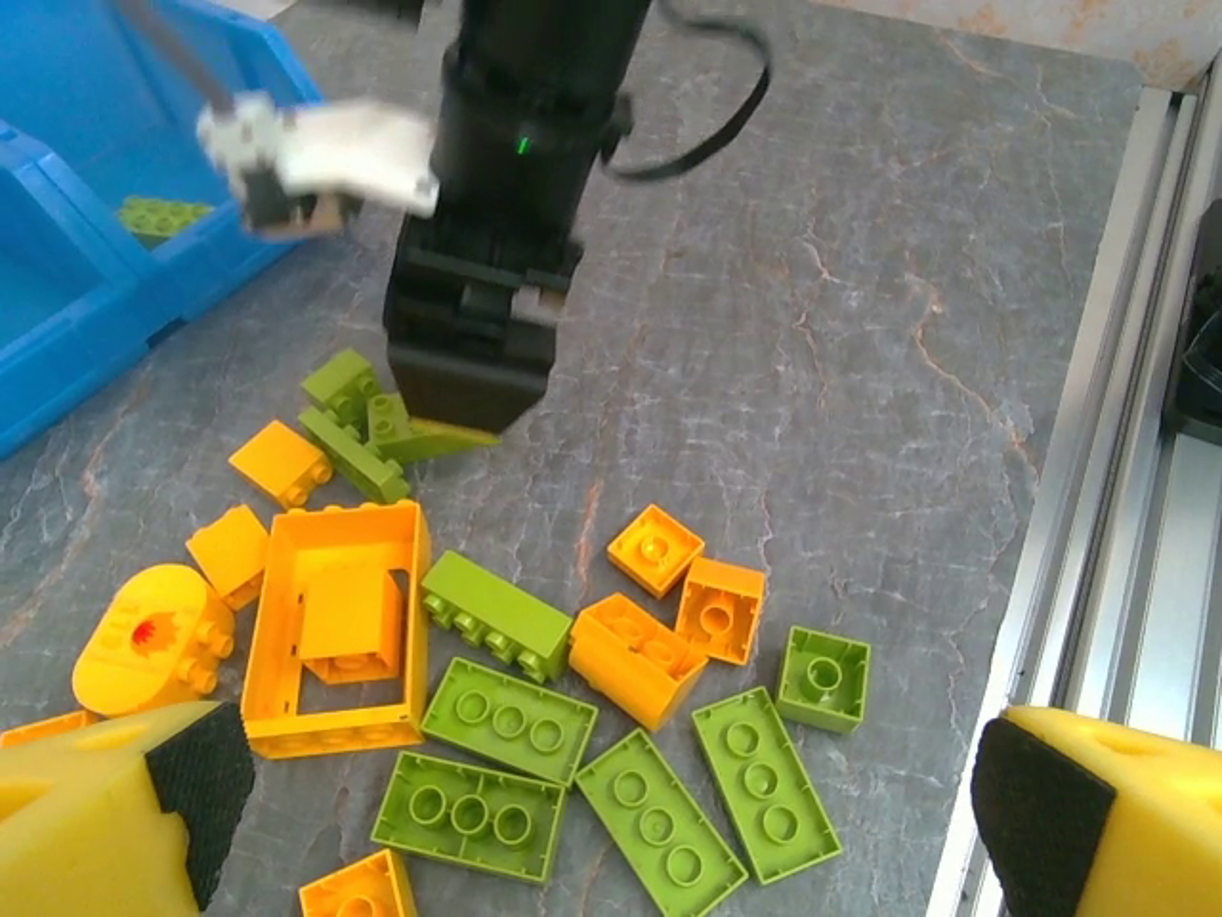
Q: If the photo were mistakenly rotated 180 degrees and then flipped left-to-right, which side of centre would the hollow orange square be on, left or right?
A: left
Q: Comparing closeness to the camera, which of these claims is a mistake: the hollow orange square is nearer or the lone green brick at (168, 214) is nearer?
A: the lone green brick is nearer
